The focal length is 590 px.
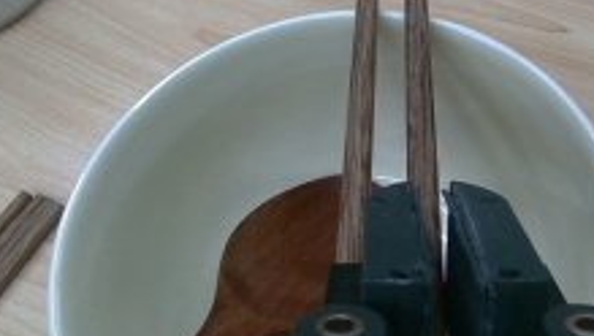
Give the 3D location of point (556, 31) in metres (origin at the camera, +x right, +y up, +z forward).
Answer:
(0.103, 0.054, 0.222)

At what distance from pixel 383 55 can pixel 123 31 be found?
15.5 centimetres

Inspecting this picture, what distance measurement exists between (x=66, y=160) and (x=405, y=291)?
0.194 meters

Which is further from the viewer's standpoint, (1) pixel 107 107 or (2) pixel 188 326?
(1) pixel 107 107

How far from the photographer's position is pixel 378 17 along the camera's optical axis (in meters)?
0.143

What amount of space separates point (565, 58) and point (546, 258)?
108 millimetres

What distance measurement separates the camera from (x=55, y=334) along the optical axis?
0.123 meters

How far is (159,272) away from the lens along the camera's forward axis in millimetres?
157

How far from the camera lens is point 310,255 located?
0.519ft

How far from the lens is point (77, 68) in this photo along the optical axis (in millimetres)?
267

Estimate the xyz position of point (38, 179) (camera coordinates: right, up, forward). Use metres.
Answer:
(-0.096, -0.005, 0.239)

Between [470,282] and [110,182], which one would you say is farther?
[110,182]

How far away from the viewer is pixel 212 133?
0.164 m

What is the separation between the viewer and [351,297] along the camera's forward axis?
0.275 ft

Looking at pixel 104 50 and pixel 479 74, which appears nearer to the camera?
pixel 479 74

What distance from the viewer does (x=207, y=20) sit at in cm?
26.6

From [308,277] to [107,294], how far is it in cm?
4.7

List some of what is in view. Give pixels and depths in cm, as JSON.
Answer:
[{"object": "wooden spoon", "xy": [272, 264], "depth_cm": 15.3}, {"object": "small bowl", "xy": [144, 156], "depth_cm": 15.3}]
